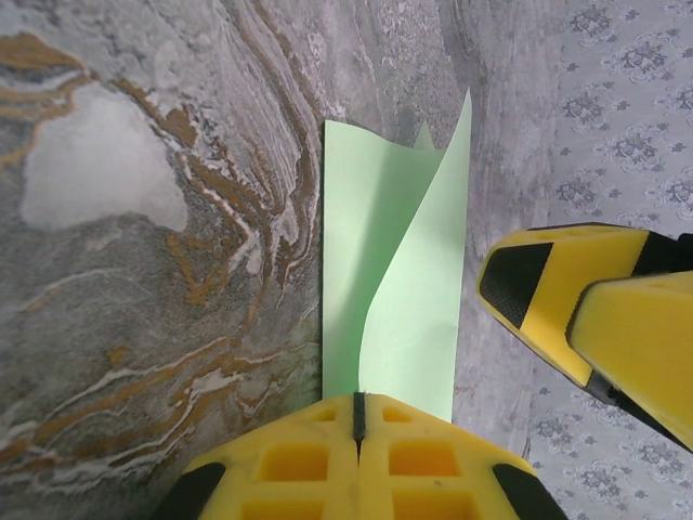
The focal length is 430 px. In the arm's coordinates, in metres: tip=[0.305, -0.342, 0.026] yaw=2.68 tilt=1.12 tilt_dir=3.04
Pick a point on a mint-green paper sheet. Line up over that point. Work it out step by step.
Mint-green paper sheet: at (395, 199)
Going straight down, the gripper lands at: (311, 408)
Offset right in the image ≈ 0.040 m
Offset up in the image ≈ 0.049 m
Image right, in the arm's axes = (cos(yaw), sin(yaw)) = (cos(2.68), sin(2.68)) = (-0.895, 0.445)
Image up, in the arm's axes = (-sin(yaw), cos(yaw)) = (-0.445, -0.895)
Move = offset right · image right + offset up · image up = 0.040 · (-0.895, 0.445) + 0.049 · (-0.445, -0.895) = (-0.058, -0.026) m
New position = tip + move = (0.305, -0.342) + (-0.058, -0.026) = (0.247, -0.368) m
Length of the move = √((-0.058)² + (-0.026)²) = 0.064 m
Lined up before moving (within 0.02 m)? 0.064 ≥ 0.02, so no
